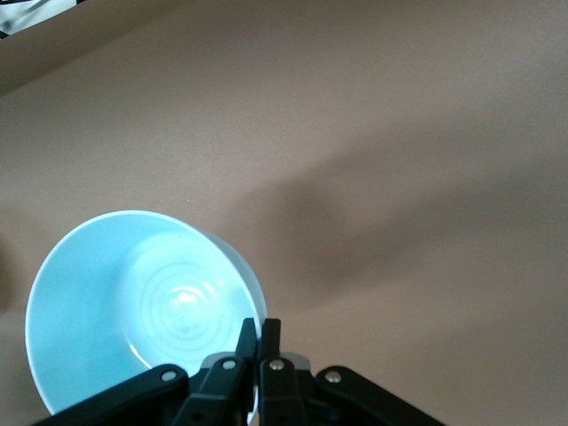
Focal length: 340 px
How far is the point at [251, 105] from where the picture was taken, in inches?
12
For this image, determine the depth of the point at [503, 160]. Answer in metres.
0.29
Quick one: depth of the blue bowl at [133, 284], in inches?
8
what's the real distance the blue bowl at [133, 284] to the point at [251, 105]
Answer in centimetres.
18
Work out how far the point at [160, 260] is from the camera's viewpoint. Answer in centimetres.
20
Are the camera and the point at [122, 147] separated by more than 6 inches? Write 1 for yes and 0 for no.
1
